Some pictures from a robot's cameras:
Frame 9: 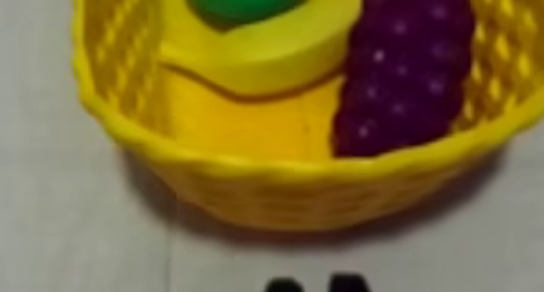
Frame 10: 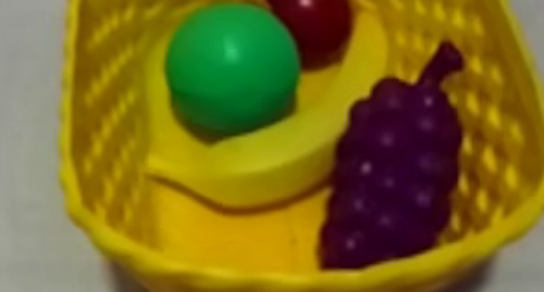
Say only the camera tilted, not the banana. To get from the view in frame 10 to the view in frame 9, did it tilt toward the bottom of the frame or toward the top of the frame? toward the bottom of the frame
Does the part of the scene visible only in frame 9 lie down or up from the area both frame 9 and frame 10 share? down
